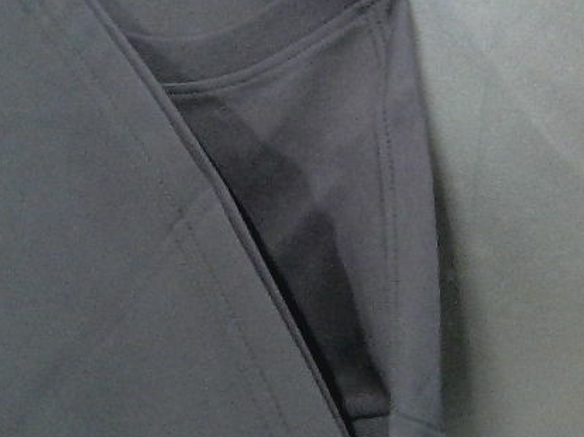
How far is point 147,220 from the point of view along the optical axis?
0.787ft

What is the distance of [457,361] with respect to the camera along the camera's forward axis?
0.203 metres

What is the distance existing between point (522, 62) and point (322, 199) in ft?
0.255

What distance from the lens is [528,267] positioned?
0.648 ft

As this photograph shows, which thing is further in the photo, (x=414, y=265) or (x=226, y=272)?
(x=226, y=272)

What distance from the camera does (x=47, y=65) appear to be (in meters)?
0.255

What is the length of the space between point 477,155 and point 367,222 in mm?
41

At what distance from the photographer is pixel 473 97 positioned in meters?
0.204

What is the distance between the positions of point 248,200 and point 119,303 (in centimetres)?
6.2

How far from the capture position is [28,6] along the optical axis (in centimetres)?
25.8

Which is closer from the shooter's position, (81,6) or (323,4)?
(323,4)

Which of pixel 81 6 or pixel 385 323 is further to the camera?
pixel 81 6

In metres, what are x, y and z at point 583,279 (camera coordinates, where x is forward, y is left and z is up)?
(0.192, -0.088, -0.019)

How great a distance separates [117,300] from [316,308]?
75 millimetres

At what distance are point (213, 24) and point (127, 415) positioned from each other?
0.143 metres

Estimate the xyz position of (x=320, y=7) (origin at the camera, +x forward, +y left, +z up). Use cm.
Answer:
(22.1, -1.0, 7.2)

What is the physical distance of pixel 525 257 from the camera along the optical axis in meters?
0.198

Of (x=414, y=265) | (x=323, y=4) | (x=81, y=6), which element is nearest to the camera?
(x=414, y=265)

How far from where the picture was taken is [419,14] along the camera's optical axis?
0.692 feet

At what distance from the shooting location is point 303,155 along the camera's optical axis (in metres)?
0.222

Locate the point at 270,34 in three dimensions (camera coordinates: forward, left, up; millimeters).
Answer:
(226, 7, 64)

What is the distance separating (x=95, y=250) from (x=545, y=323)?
0.521 feet

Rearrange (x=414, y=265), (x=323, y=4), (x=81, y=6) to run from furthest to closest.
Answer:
(x=81, y=6)
(x=323, y=4)
(x=414, y=265)
